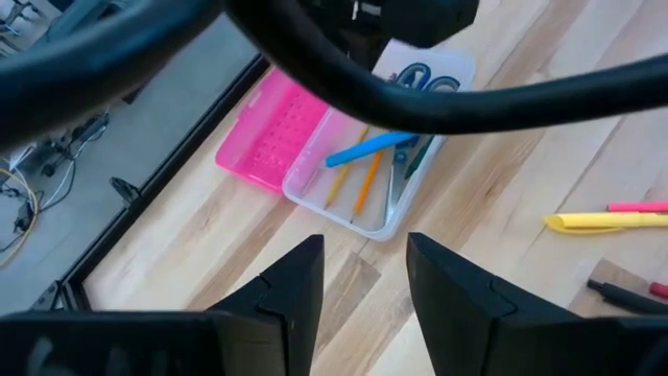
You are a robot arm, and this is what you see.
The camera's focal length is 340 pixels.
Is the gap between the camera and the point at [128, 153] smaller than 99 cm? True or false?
False

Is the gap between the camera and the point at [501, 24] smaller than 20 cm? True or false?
False

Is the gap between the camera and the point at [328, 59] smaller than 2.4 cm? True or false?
False

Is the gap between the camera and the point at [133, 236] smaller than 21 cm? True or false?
False

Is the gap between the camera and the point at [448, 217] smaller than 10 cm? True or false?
False

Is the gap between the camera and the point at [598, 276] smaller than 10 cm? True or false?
False

